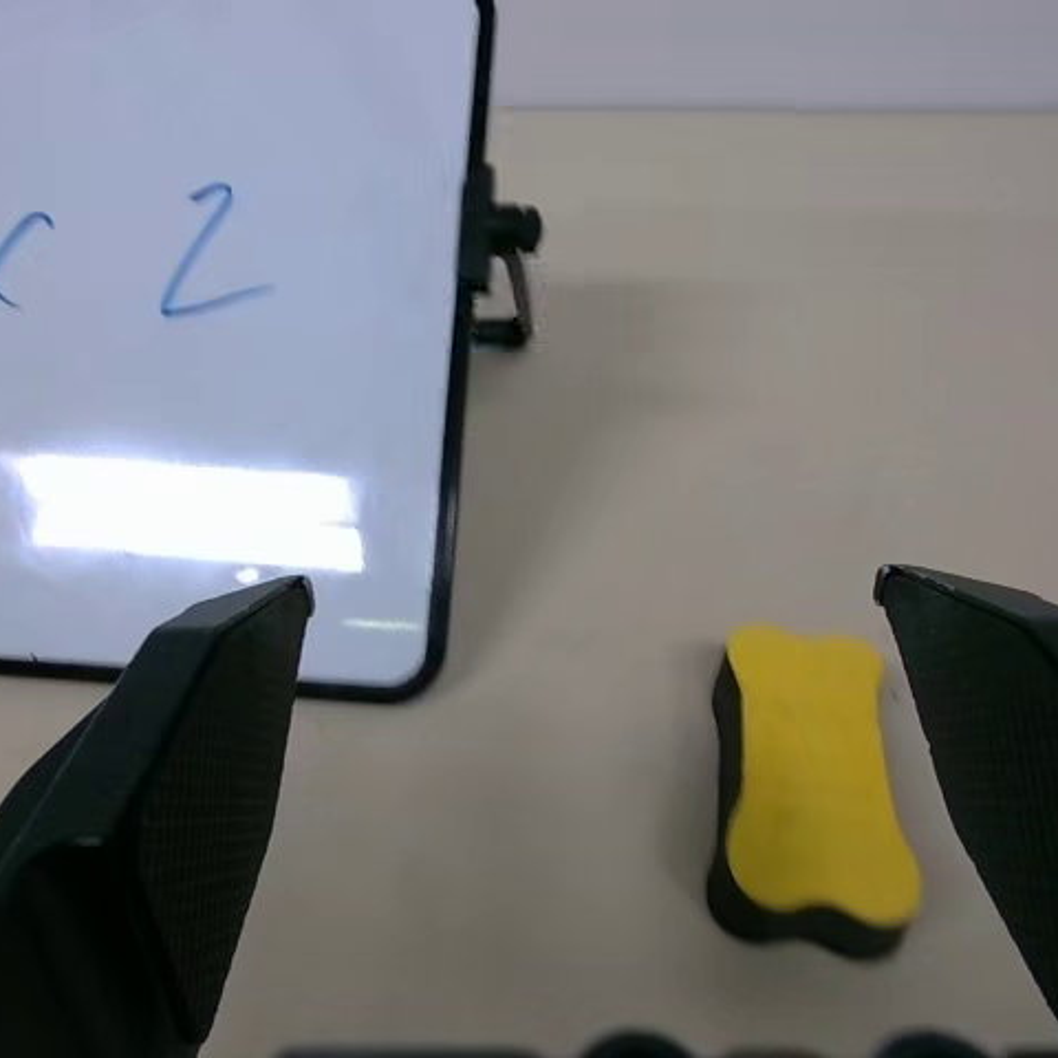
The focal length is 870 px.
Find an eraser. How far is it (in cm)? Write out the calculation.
Position in the image: (814, 790)
Edges: (812, 942), (823, 638)
Span in the image = √((823 − 812)² + (942 − 638)²) = 304 px
Real span ≈ 6.7 cm
Depth = focal length × real span / span in the image = 870 × 6.7 / 304 = 19.2 cm
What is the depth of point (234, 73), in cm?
23.9
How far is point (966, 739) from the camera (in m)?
0.09
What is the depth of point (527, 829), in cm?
19.2
